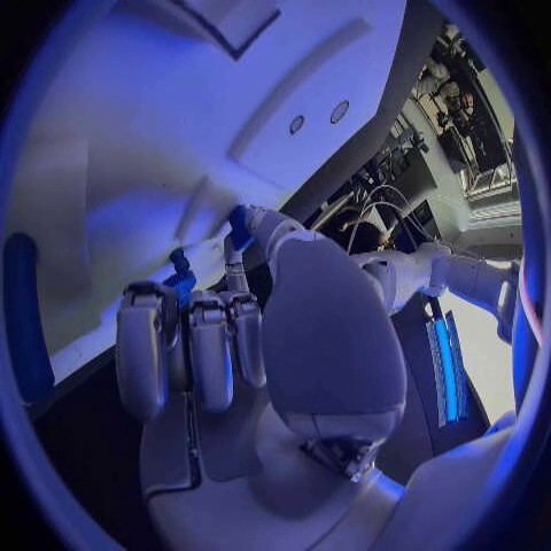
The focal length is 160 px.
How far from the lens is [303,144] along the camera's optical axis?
0.112 meters

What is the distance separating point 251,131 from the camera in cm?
7.3

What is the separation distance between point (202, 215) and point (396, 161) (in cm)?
141.0

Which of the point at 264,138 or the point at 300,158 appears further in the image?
the point at 300,158

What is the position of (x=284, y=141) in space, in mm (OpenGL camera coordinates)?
(9, 77, -95)

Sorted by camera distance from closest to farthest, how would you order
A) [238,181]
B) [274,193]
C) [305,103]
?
[305,103] → [238,181] → [274,193]

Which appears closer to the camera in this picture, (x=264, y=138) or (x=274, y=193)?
(x=264, y=138)

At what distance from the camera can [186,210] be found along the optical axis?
0.091m

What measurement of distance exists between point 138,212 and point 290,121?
100mm

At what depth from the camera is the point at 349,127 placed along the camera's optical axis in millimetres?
131

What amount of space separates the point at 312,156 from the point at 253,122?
97 mm

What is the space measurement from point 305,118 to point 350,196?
4.715 feet

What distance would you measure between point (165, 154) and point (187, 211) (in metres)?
0.043

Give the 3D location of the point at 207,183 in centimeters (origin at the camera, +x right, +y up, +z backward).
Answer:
(-4.0, 4.6, -8.5)

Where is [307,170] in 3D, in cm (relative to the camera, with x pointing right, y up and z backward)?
(4.2, 10.0, -16.5)

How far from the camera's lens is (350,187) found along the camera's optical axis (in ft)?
3.997

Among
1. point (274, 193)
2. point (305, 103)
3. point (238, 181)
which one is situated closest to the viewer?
point (305, 103)

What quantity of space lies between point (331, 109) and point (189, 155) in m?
0.106

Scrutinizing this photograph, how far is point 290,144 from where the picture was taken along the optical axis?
102 mm

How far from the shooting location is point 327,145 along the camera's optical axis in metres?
0.138

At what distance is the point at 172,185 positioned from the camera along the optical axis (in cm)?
6.8

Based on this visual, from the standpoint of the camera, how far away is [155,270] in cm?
11.3

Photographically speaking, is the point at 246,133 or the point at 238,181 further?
the point at 238,181
